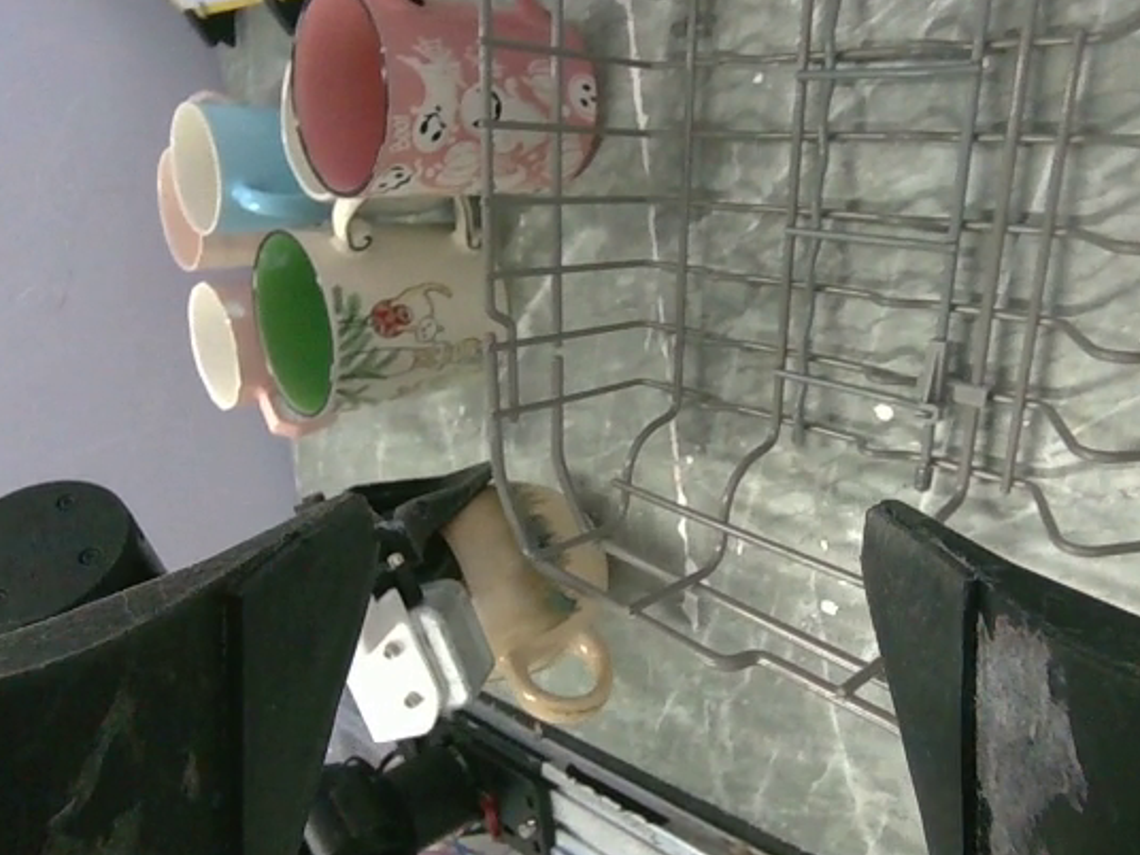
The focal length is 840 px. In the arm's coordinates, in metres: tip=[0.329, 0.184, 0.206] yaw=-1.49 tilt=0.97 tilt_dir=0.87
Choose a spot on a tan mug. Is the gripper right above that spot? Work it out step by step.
Tan mug: at (537, 622)
Spot straight below the gripper: (1059, 361)
Error right in the image ≈ -0.196 m
Error up in the image ≈ -0.146 m
Image right, in the arm's axes = (cos(yaw), sin(yaw)) = (cos(-1.49), sin(-1.49)) = (0.081, -0.997)
Image up, in the arm's axes = (-sin(yaw), cos(yaw)) = (0.997, 0.081)
Move = error right · image right + error up · image up = -0.196 · (0.081, -0.997) + (-0.146) · (0.997, 0.081) = (-0.161, 0.184) m
Target = tip + move = (0.329, 0.184) + (-0.161, 0.184) = (0.168, 0.368) m
Length of the move = √((-0.161)² + 0.184²) = 0.244 m
Lined up (within 0.02 m)? 0.244 ≥ 0.02, so no
